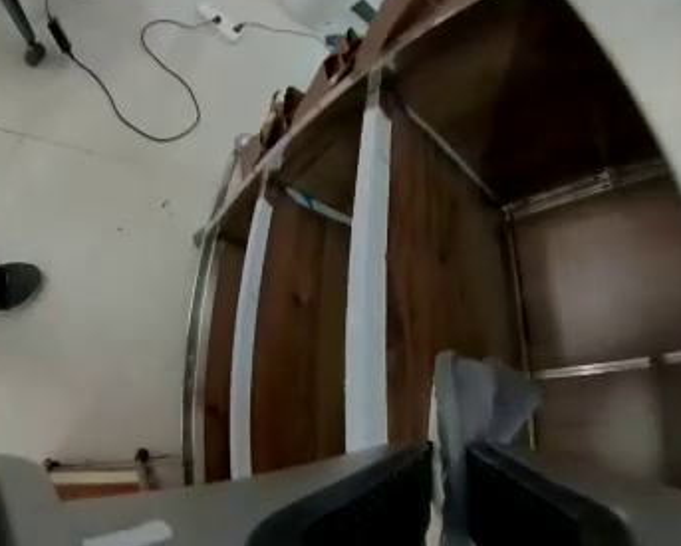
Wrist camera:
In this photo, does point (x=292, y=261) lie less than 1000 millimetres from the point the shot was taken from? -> Yes
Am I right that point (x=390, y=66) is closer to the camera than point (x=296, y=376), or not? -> Yes
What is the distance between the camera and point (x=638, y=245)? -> 347 millimetres
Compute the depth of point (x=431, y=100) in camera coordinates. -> 370 millimetres
